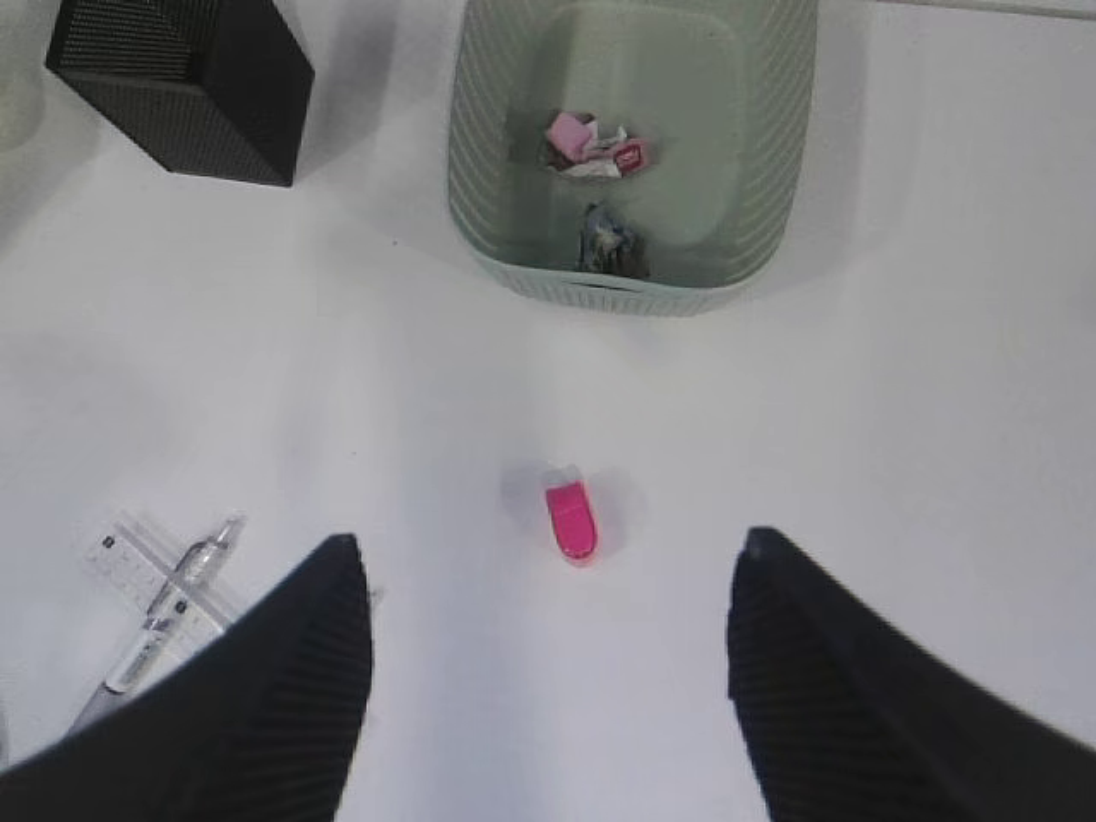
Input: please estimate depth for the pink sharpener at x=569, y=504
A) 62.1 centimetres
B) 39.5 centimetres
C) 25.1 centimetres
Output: B) 39.5 centimetres
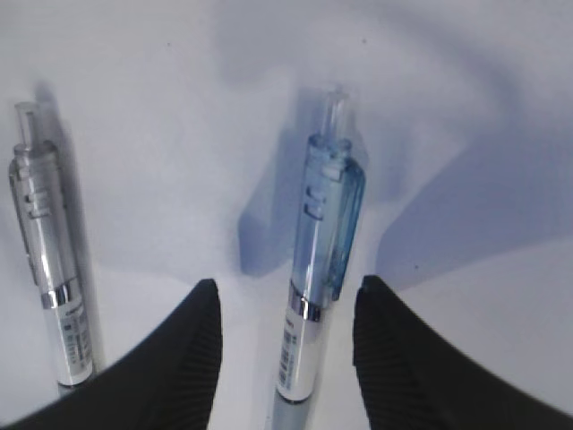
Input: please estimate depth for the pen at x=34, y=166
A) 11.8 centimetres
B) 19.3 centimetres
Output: A) 11.8 centimetres
